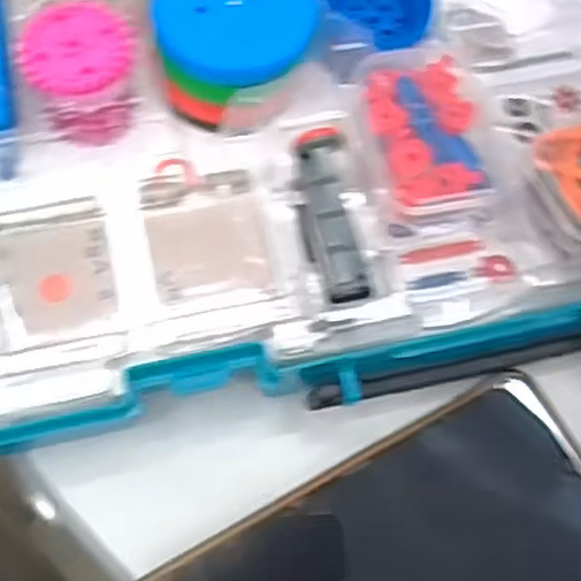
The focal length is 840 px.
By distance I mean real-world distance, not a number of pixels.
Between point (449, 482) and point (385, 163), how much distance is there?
1.122ft

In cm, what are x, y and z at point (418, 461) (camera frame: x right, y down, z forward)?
(8.8, 11.9, 59.3)

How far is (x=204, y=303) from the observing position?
304 millimetres

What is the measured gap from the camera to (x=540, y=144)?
31.0 centimetres

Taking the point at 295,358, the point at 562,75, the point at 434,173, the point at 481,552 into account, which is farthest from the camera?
the point at 481,552

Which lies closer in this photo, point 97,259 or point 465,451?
point 97,259

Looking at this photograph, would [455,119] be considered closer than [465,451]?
Yes

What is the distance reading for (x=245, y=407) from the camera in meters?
0.311

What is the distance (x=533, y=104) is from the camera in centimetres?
35.0

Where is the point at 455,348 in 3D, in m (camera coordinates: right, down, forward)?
(0.056, 0.020, 0.291)

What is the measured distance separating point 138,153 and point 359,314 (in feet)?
0.369

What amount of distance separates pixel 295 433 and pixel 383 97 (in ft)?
0.417

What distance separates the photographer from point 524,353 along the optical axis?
0.306 meters

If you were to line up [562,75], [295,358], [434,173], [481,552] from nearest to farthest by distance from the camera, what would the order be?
[295,358] → [434,173] → [562,75] → [481,552]

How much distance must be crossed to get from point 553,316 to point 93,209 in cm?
17.3

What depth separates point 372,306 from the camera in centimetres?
28.0

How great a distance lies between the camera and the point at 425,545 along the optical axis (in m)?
0.585

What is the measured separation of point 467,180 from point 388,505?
0.346 m

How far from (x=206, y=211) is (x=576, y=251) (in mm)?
142

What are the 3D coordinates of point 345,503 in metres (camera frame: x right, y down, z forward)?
(0.038, 0.149, 0.597)

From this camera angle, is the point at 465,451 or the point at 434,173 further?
the point at 465,451

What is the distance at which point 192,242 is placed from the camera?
0.316 meters

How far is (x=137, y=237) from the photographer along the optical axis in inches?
12.37
